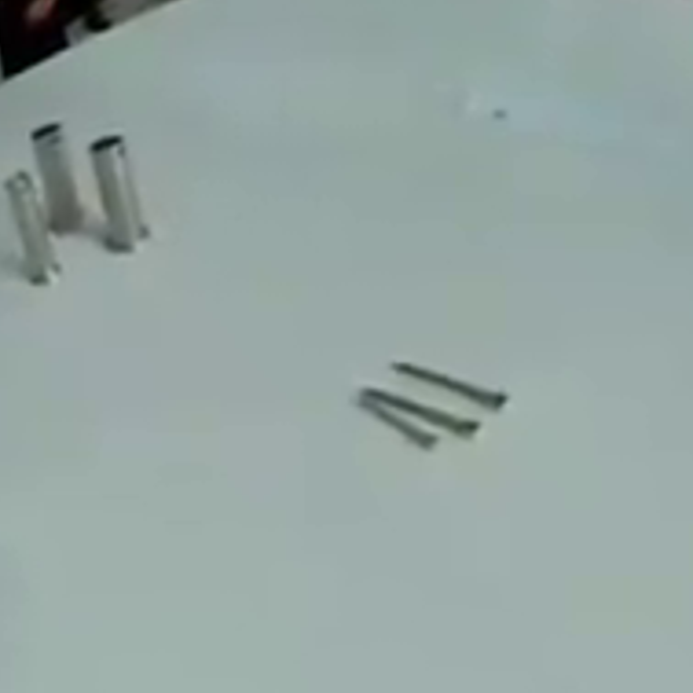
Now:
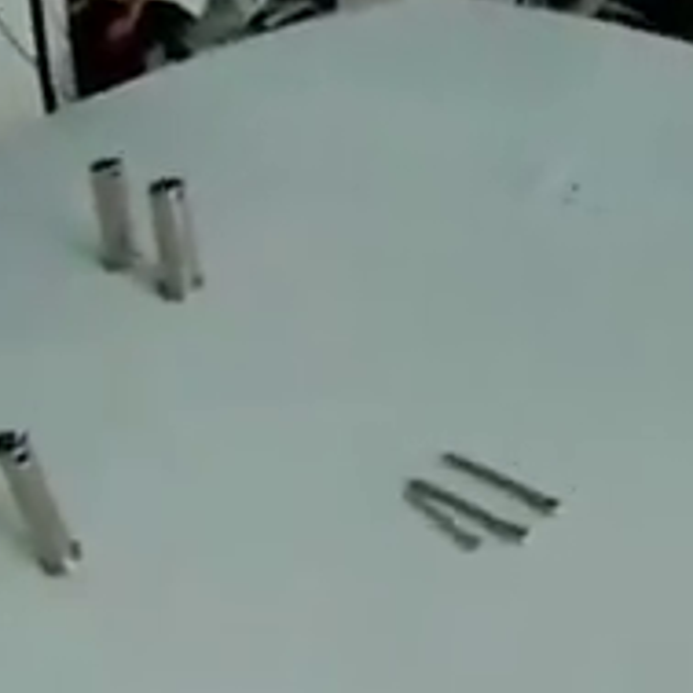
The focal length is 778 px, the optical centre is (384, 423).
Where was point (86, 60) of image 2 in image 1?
[8, 43]
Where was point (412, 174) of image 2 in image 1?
[342, 114]
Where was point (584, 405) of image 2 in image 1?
[525, 312]
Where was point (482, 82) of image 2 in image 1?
[404, 22]
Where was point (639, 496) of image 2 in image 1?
[585, 392]
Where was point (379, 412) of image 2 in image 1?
[329, 336]
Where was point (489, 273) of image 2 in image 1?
[424, 199]
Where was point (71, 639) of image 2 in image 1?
[56, 578]
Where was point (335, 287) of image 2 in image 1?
[276, 226]
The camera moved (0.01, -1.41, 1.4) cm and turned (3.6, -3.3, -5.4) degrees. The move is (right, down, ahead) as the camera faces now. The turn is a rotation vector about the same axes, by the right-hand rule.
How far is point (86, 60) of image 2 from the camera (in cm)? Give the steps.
In image 1: (8, 43)
Lens distortion: too large to triangulate
Depth ≈ 208.9 cm
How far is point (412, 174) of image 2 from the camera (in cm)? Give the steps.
In image 1: (342, 114)
Lens distortion: too large to triangulate
Depth ≈ 53.5 cm
